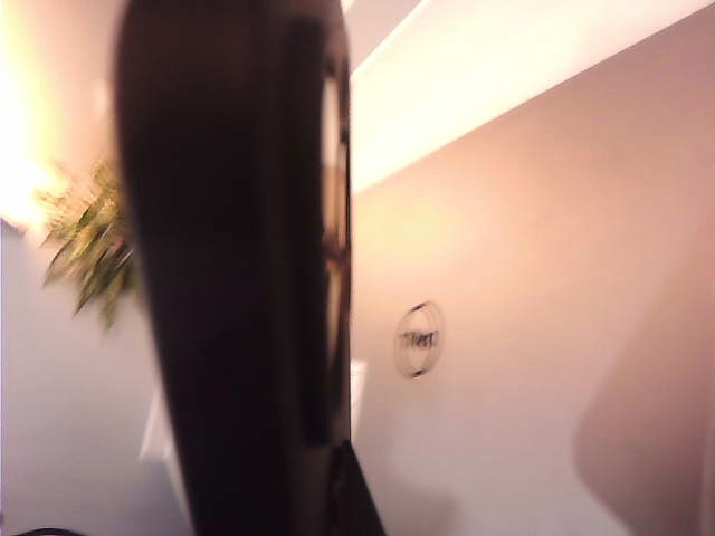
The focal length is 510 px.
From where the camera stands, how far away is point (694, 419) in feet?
0.46

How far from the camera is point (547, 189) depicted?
0.700ft

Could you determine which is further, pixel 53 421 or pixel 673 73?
pixel 53 421

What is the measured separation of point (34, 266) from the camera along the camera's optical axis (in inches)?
44.22

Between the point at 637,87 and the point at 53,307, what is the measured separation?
1.24 metres

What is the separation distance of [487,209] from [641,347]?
10.6cm

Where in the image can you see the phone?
[223,279]

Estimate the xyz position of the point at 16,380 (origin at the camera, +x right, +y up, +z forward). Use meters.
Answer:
(-0.734, -0.241, 1.074)

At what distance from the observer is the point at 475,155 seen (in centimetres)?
26.7

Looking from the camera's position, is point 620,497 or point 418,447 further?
point 418,447

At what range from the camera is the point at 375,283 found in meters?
0.34

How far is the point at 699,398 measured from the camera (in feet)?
0.46

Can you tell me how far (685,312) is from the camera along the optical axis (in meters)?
0.15

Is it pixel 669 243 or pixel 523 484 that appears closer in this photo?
pixel 669 243

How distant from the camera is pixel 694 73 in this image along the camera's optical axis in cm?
16.3

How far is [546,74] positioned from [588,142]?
81 mm

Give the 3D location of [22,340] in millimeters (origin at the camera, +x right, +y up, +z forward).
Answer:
(-730, -158, 1091)

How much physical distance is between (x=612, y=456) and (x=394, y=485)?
0.14 metres
